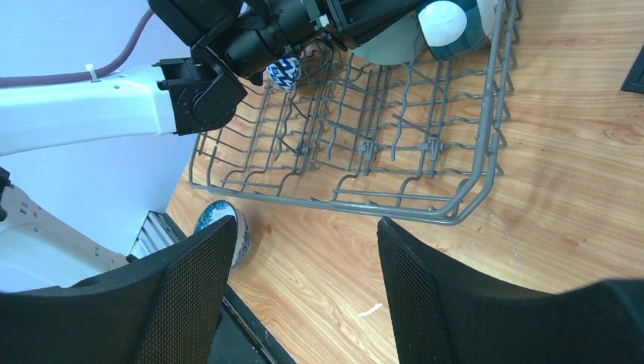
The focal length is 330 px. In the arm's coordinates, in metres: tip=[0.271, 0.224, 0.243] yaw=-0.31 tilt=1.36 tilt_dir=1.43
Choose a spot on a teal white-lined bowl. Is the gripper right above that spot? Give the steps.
Teal white-lined bowl: pixel (222, 205)
Going straight down, the gripper lands at: (460, 278)
Error right in the picture ≈ -0.328 m
Error up in the picture ≈ 0.135 m
Picture right, in the arm's axes = (cos(yaw), sin(yaw)) = (cos(-0.31), sin(-0.31)) = (0.952, -0.305)
Picture up, in the arm's axes = (-sin(yaw), cos(yaw)) = (0.305, 0.952)
Move = error right × picture right + error up × picture up = -0.328 × (0.952, -0.305) + 0.135 × (0.305, 0.952) = (-0.271, 0.229) m
New position = tip + move = (0.271, 0.224) + (-0.271, 0.229) = (0.000, 0.453) m
Length of the move = √((-0.271)² + 0.229²) = 0.355 m
Lined up (within 0.02 m)? 0.355 ≥ 0.02, so no
